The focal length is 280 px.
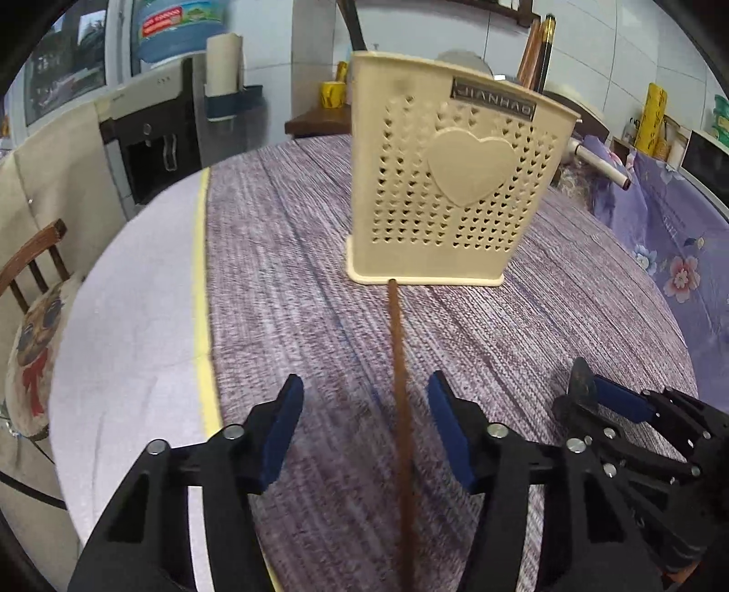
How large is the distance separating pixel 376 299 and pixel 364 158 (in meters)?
0.096

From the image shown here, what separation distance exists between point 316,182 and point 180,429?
30.4cm

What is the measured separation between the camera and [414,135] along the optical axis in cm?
12.4

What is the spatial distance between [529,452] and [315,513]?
97mm

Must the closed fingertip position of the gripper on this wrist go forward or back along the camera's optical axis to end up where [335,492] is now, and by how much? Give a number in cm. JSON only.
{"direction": "back", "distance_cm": 2.0}

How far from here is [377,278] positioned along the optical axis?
0.669 ft

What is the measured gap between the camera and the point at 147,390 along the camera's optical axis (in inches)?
5.11

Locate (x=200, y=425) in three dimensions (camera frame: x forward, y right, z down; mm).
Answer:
(123, -90, 65)

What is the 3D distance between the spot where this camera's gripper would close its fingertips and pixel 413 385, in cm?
3.7

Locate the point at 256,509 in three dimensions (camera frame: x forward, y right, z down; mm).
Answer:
(99, -51, 97)

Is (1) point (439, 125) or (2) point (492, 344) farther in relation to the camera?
(2) point (492, 344)

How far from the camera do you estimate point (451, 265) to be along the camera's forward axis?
0.199 m

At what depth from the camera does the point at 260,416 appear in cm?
8.4

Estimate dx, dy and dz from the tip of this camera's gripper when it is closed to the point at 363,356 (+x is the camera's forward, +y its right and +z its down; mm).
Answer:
(34, -1, -5)

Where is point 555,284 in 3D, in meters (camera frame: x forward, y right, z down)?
(0.226, 0.185, -0.020)

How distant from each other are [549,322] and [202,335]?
10.27 inches

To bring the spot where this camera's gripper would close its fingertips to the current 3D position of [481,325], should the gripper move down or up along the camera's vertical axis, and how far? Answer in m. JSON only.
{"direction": "up", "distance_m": 0.021}

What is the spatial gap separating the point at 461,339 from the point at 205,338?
0.169 m

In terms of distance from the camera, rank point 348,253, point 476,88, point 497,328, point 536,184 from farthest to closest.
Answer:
point 348,253 → point 497,328 → point 536,184 → point 476,88

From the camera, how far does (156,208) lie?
10.71 inches

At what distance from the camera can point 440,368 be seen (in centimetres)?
16.1

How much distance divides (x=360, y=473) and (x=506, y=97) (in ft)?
0.677

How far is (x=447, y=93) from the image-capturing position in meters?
0.104

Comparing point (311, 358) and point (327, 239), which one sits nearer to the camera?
point (311, 358)

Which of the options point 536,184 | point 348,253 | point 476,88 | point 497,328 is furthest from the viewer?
point 348,253

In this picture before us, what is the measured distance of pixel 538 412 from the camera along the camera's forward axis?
0.141 meters
